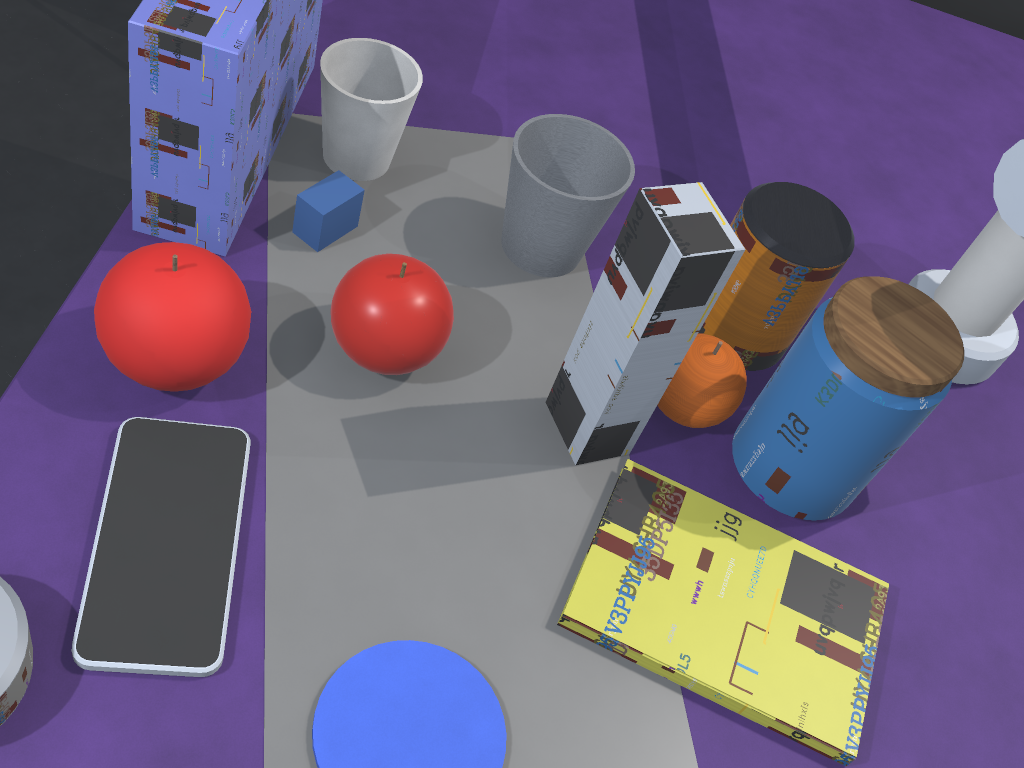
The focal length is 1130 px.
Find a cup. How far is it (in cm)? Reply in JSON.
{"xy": [551, 215], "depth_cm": 71.9}
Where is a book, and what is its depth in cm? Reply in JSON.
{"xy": [731, 611], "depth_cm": 63.1}
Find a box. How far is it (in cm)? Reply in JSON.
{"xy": [211, 108], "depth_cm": 62.8}
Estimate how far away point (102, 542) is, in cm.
57.1
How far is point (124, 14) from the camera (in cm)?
210.2
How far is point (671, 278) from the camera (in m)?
0.554
